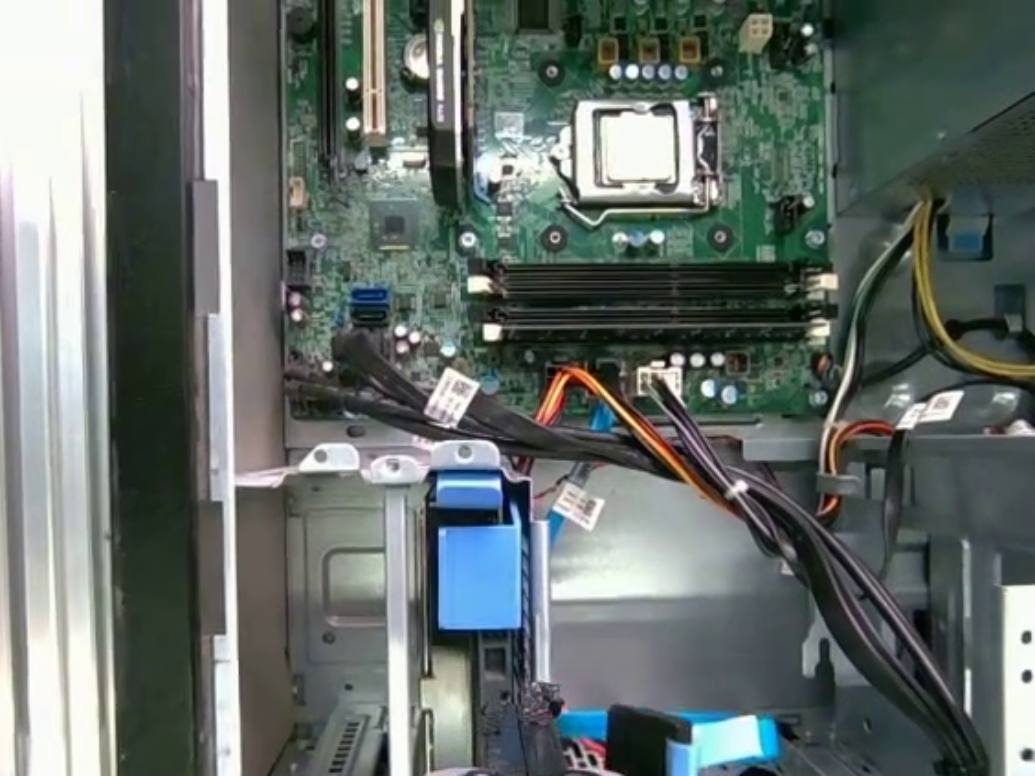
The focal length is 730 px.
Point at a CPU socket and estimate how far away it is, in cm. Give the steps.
Pixel: (643, 155)
Opposite edges: (553, 157), (716, 152)
Apparent size = √((716 - 553)² + (157 - 152)²) = 163 px
Actual size ≈ 7.3 cm
Depth = focal length × actual size / apparent size = 730 × 7.3 / 163 = 32.7 cm
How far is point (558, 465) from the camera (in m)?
0.282
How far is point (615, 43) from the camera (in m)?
0.318
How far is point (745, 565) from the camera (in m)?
0.343
